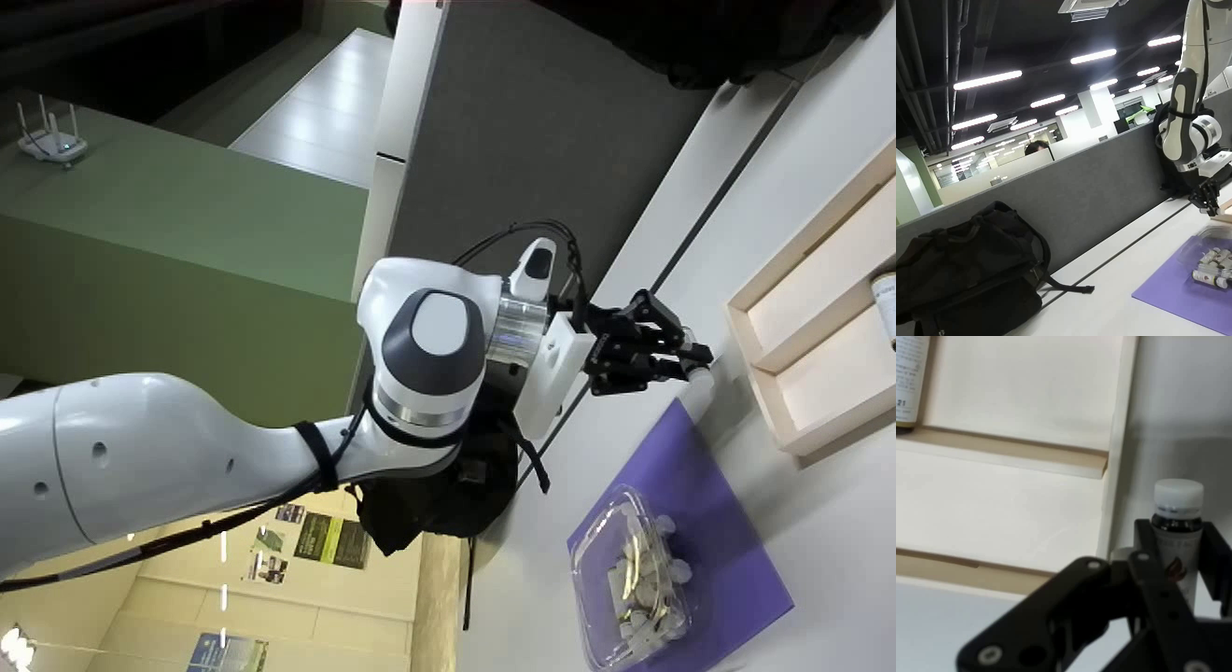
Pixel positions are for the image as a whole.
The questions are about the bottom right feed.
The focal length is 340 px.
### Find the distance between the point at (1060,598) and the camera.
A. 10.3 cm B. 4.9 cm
A.

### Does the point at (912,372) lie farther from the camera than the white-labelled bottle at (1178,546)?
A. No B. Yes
B.

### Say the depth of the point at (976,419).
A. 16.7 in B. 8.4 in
B.

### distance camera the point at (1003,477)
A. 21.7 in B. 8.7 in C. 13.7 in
B.

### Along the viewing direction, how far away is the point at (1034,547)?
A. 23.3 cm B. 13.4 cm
A.

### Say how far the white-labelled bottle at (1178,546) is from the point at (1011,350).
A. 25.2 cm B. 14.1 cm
B.

